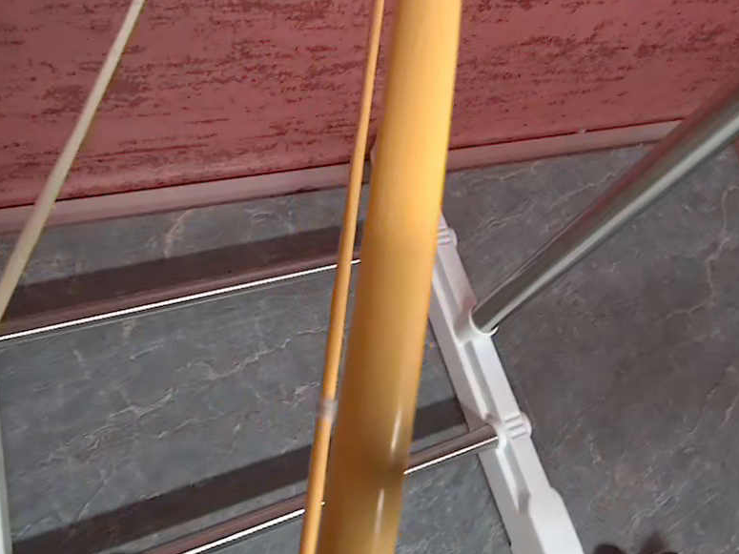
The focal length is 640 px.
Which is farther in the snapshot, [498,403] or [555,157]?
[555,157]

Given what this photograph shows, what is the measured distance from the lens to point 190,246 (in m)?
0.528

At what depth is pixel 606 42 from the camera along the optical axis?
0.594 meters

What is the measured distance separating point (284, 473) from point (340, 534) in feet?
1.368

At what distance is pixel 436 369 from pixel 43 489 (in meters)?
0.303

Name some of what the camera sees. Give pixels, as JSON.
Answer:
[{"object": "amber curved hanger", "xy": [420, 45]}]

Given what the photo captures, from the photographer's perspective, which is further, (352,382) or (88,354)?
(88,354)

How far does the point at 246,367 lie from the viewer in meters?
0.505

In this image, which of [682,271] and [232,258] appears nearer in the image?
[232,258]

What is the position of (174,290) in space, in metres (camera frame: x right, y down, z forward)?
(-0.154, 0.009, 0.508)

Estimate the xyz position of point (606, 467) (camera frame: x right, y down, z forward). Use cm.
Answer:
(20.3, 15.1, 57.0)

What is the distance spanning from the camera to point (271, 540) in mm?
467

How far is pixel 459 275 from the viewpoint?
1.793 feet

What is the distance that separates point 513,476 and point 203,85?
360 mm

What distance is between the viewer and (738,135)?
0.296 meters

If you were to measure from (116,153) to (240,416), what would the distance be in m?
0.216

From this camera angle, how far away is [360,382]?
0.285 ft

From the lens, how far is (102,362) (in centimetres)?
47.5
